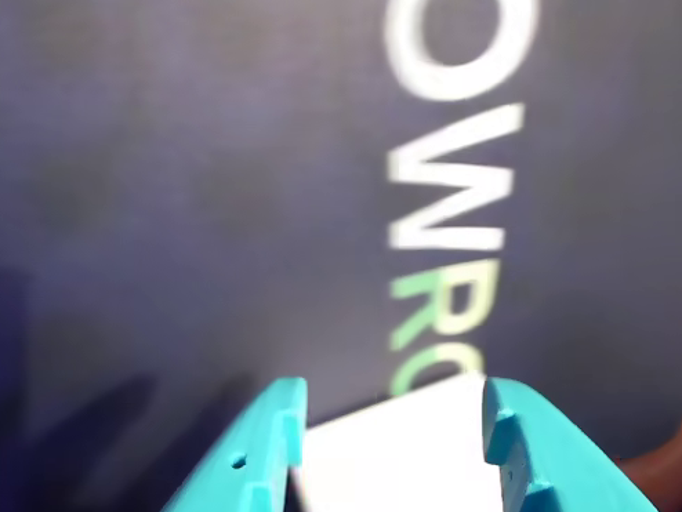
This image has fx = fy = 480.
> Which sits further from the lens, the surface at 82,210 or the surface at 253,320? Reply in plain English.
When the surface at 253,320 and the surface at 82,210 are compared by camera distance, the farther is the surface at 253,320.
> I want to know how far the surface at 613,479 is from the surface at 253,320. Measure in m. Reply in plain English.
The estimated distance from the surface at 253,320 to the surface at 613,479 is 0.089 metres.
> What's the z-distance of the surface at 162,211 from the camera? Measure in m. Reply in plain English.
The depth of the surface at 162,211 is 0.117 metres.
> The surface at 613,479 — depth? Measure in m. Reply in plain English.
From the lens, the surface at 613,479 is about 0.092 metres away.
> I'd like to know the distance between the surface at 627,171 and the surface at 435,202. Measure in m. Reply in plain English.
distance from the surface at 627,171 to the surface at 435,202 is roughly 0.073 metres
